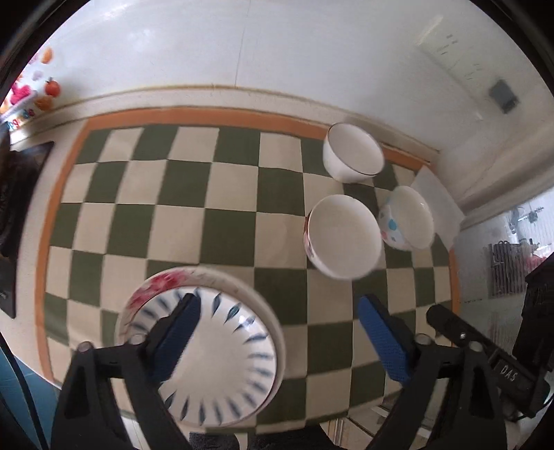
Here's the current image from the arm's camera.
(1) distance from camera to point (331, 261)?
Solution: Around 0.275m
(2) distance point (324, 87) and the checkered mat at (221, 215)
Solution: Around 0.299m
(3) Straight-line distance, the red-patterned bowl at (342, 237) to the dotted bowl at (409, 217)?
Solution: Around 0.163m
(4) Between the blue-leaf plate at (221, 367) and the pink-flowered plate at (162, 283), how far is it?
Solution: Around 0.124m
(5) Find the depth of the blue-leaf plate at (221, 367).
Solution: Around 0.216m
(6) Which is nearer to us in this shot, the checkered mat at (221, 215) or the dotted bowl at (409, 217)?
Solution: The checkered mat
